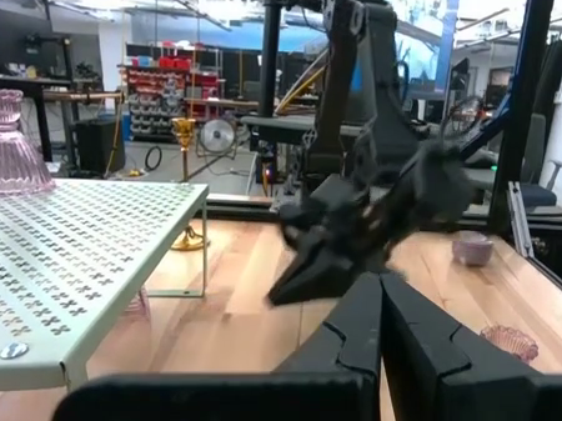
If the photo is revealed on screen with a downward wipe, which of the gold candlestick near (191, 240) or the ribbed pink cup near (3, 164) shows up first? the ribbed pink cup
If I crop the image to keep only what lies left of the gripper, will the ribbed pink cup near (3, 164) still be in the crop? yes
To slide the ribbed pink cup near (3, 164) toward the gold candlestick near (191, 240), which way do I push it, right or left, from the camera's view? right
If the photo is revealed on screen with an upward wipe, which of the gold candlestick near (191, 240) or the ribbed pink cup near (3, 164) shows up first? the gold candlestick
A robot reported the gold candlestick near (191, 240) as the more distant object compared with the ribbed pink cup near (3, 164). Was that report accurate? yes
